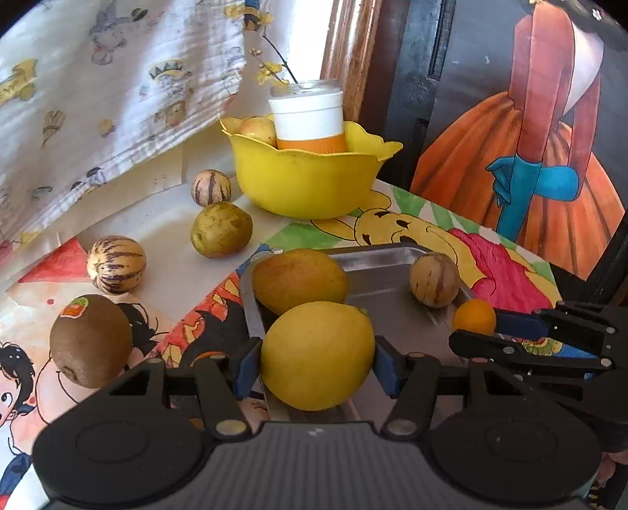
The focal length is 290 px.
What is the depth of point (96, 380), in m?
0.126
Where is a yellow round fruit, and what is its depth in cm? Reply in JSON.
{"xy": [317, 355], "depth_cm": 12.2}
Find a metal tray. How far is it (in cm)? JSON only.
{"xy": [378, 271], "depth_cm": 27.9}
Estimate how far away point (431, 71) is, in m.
0.486
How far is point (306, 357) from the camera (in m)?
0.123
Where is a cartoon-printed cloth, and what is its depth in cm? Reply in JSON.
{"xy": [105, 84], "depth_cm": 16.0}
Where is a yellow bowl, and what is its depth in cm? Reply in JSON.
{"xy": [295, 183], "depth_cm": 28.4}
